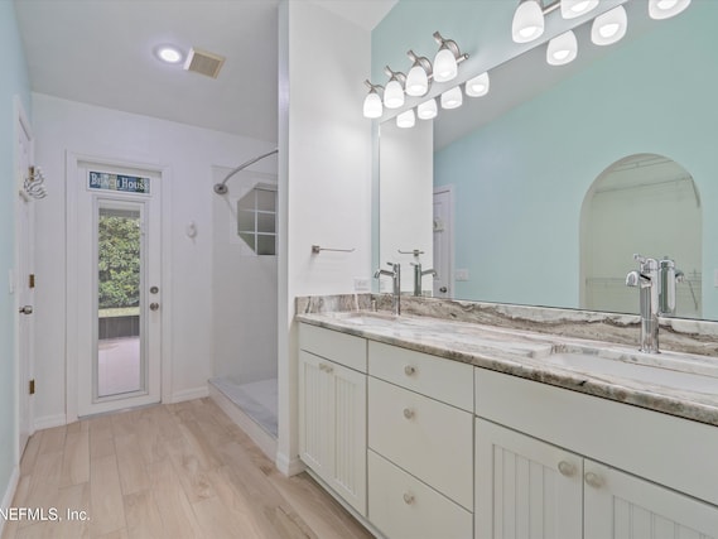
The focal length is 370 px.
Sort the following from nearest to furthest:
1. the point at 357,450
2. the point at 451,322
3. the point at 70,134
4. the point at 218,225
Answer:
1. the point at 357,450
2. the point at 451,322
3. the point at 70,134
4. the point at 218,225

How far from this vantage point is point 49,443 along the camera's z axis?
94.7 inches

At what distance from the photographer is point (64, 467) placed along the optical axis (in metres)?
2.12

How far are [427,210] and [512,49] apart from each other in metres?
0.82

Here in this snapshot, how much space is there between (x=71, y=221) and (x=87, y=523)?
2.11m

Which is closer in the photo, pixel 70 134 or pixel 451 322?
pixel 451 322

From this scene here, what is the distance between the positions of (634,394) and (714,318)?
0.60 m

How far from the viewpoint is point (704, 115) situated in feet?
3.64

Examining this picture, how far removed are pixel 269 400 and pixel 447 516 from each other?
2.15 meters

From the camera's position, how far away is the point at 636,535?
0.79 meters

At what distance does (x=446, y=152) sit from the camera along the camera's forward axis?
77.1 inches

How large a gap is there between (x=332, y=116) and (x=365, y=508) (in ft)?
6.79

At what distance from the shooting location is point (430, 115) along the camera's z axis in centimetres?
205

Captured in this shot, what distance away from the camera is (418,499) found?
4.21 feet

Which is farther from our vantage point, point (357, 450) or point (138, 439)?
point (138, 439)

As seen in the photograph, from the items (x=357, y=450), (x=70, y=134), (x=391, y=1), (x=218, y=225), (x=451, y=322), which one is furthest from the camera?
(x=218, y=225)

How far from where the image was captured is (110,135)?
2.89 m

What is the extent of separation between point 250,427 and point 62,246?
1960 mm

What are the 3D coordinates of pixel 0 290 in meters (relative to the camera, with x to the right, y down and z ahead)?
(-1.70, 0.10, 1.69)

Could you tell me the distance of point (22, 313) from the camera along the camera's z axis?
7.67ft

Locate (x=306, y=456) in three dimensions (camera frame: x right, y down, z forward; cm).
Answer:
(-29, 101, 197)

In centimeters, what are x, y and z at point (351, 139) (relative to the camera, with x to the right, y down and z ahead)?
(-5, -82, 231)

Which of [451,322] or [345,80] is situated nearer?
[451,322]
